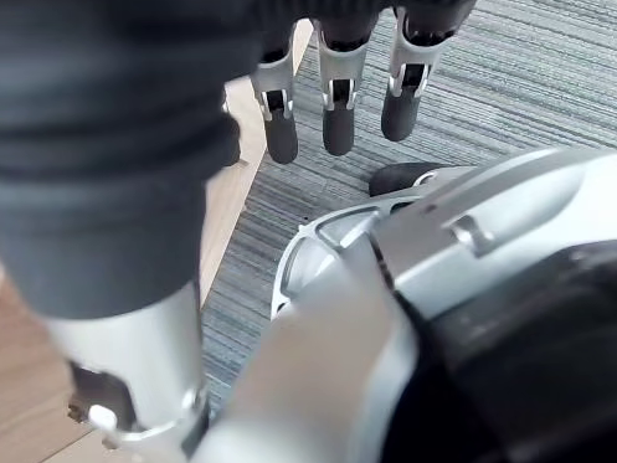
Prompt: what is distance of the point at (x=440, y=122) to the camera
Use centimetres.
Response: 57.4 cm

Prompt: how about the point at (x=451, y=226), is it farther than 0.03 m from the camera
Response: yes

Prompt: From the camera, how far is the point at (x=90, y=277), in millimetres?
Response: 54 mm

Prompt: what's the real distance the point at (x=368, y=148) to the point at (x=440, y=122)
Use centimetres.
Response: 10.9 cm

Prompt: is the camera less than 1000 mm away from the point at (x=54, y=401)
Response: yes

